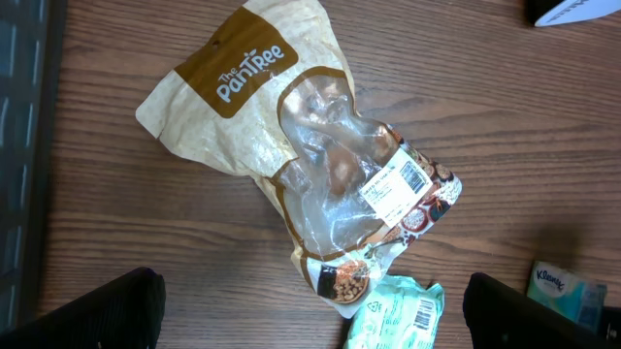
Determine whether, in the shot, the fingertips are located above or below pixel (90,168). below
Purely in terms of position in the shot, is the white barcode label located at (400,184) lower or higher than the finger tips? higher
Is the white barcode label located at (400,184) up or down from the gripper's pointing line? down
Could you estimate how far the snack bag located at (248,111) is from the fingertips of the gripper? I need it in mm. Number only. 133
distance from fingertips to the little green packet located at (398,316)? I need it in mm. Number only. 196
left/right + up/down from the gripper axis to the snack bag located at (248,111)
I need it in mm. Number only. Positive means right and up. (-39, +21)
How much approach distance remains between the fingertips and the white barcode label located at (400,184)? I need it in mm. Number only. 135
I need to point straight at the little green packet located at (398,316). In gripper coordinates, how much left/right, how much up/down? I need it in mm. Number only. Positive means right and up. (+72, -146)
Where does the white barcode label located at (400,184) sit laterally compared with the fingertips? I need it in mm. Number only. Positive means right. +66
